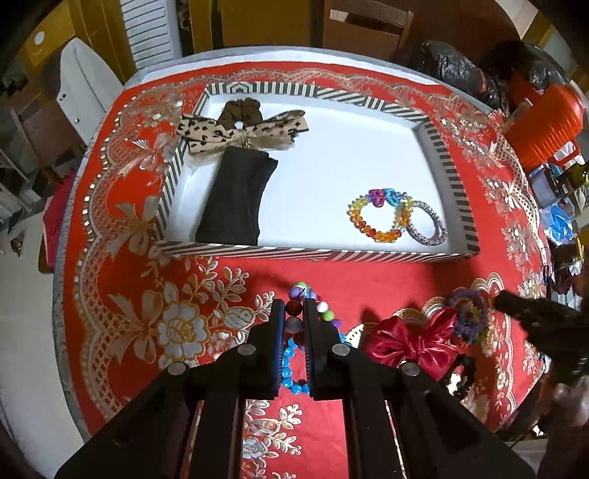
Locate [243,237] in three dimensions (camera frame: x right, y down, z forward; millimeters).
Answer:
(-40, -8, 174)

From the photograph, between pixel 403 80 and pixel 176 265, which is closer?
pixel 176 265

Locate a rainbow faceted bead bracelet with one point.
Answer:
[379, 216]

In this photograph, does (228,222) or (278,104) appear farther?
(278,104)

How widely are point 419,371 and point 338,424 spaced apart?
151mm

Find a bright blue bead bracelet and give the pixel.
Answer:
(291,365)

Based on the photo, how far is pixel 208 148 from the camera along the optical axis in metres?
0.209

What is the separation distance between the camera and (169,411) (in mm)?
46

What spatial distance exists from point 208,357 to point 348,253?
146mm

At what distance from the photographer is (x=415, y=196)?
0.803 feet

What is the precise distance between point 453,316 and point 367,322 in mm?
84

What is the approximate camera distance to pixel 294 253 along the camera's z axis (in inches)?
6.99

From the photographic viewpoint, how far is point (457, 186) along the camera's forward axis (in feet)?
0.751

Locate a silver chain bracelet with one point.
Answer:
[427, 223]

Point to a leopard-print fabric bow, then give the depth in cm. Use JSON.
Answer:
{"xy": [270, 130], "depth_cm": 22.8}

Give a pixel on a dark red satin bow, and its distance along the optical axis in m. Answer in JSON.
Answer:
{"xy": [412, 339], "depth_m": 0.171}

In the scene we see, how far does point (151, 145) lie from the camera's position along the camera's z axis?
0.228 m

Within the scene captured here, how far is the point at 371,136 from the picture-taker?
270 mm

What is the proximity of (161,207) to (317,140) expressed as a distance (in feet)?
0.625

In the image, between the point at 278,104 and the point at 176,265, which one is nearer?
the point at 176,265

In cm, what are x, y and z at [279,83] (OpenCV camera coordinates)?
(-2.0, -21.3, 23.8)

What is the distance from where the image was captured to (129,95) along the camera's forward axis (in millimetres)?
264
